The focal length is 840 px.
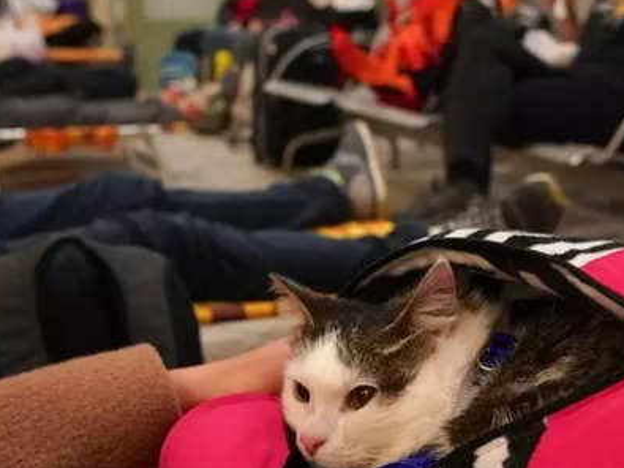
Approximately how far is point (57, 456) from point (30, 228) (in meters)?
1.28

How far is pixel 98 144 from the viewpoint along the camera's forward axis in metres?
3.97

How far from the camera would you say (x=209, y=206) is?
2.10 meters

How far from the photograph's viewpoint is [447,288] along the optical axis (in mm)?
799

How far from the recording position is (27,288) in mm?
1260

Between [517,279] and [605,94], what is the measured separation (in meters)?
1.93

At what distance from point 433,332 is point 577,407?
244 millimetres

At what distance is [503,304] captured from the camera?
2.84 ft

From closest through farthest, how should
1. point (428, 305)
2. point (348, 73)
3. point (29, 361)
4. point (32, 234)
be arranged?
point (428, 305)
point (29, 361)
point (32, 234)
point (348, 73)

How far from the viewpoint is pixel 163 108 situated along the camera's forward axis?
144 inches

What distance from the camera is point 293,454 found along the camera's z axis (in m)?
0.83

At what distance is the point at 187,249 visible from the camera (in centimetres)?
171

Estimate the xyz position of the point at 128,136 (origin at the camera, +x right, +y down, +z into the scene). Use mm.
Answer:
(-860, -454, 4005)

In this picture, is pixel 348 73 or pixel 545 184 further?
pixel 348 73

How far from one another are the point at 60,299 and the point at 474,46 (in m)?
1.85

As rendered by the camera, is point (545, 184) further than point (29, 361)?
Yes

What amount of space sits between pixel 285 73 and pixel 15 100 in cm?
118

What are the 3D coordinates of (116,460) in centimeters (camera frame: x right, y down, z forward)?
(-19, 22, 82)

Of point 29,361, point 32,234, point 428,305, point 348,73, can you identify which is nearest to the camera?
point 428,305

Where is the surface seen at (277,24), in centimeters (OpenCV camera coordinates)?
(-18, -110, 451)

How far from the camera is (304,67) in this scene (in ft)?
12.8

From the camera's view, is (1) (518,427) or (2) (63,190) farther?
(2) (63,190)

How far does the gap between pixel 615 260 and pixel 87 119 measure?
3.06 m
